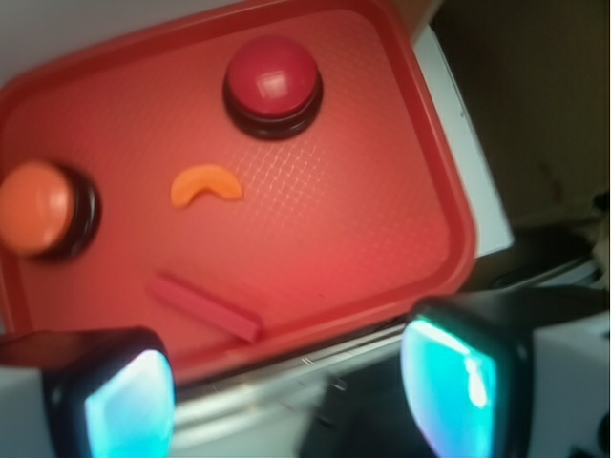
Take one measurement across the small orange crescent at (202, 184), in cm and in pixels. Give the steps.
Real span ≈ 5.8 cm
Edges: (171, 189), (237, 180)
Span in the image = √((237 − 171)² + (189 − 180)²) = 67 px
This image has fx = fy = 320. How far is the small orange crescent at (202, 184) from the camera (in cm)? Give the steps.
Depth = focal length × real span / span in the image = 320 × 5.8 / 67 = 27.7 cm
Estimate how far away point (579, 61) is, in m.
0.223
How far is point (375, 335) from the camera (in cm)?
26.0
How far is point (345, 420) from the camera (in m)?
0.231
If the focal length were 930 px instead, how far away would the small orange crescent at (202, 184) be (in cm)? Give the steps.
Depth = focal length × real span / span in the image = 930 × 5.8 / 67 = 80.5 cm
